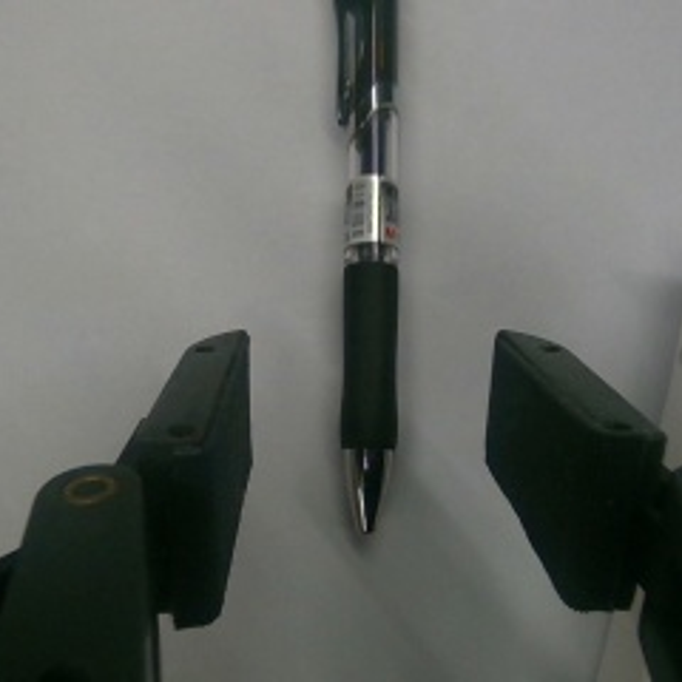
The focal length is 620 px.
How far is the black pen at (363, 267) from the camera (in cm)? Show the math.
Physical size ≈ 1.1 cm
Edges: (345, 267), (396, 267)
Size in pixels = 396 - 345 = 51 px
Depth = focal length * physical size / size in pixels = 620 * 1.1 / 51 = 13.4 cm
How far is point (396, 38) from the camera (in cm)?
14.6
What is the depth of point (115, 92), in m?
0.149
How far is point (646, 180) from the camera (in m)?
0.143
